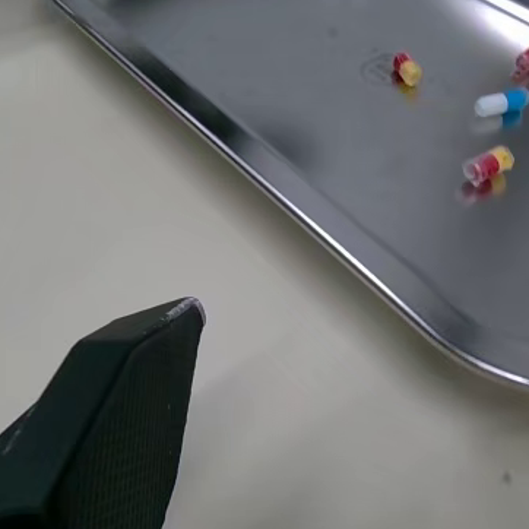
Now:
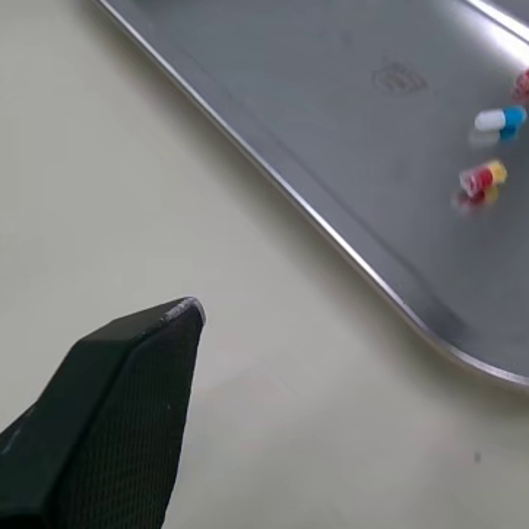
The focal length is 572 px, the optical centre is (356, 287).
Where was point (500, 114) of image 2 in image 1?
[502, 98]
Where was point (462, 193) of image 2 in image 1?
[466, 184]
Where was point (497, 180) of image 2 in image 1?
[504, 167]
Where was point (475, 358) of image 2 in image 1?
[488, 363]
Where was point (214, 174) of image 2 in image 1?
[195, 183]
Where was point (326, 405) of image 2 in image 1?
[327, 428]
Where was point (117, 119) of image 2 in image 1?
[91, 132]
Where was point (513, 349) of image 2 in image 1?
out of view
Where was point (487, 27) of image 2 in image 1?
[481, 10]
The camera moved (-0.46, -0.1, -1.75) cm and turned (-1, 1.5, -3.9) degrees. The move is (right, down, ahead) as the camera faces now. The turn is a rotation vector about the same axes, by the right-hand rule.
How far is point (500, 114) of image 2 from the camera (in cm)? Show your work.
Same point in image 1: (502, 98)
Lens distortion: small
With the camera's turn undone = (502, 98) rotated by (1, -1.5, 3.9) degrees = (500, 98)
Disparity in y = 98 - 114 = -16 px
Pixels from centre = 98 - 287 = -189 px
Depth = (focal length * move down - pixels from centre * move ahead) / disparity = (572 * (-0.1) - (-189) * (-1.75)) / (-16) = (-57.2 - 330.75) / (-16) = -387.95 / (-16) = 24.2 cm
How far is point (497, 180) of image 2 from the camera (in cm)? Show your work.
Same point in image 1: (504, 167)
Lens distortion: small
With the camera's turn undone = (504, 167) rotated by (1, -1.5, 3.9) degrees = (497, 167)
Disparity in y = 167 - 180 = -13 px
Pixels from centre = 167 - 287 = -120 px
Depth = (focal length * move down - pixels from centre * move ahead) / disparity = (572 * (-0.1) - (-120) * (-1.75)) / (-13) = (-57.2 - 210) / (-13) = -267.2 / (-13) = 20.6 cm
